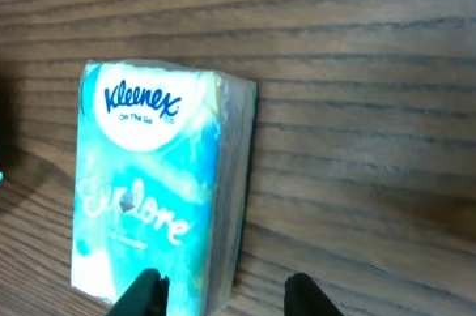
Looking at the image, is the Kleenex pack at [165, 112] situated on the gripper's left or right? left
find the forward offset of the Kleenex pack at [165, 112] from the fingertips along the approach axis 1.5 inches
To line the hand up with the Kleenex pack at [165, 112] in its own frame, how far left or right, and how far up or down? 0.8 inches left; 1.1 inches up
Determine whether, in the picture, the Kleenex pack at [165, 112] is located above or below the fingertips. above
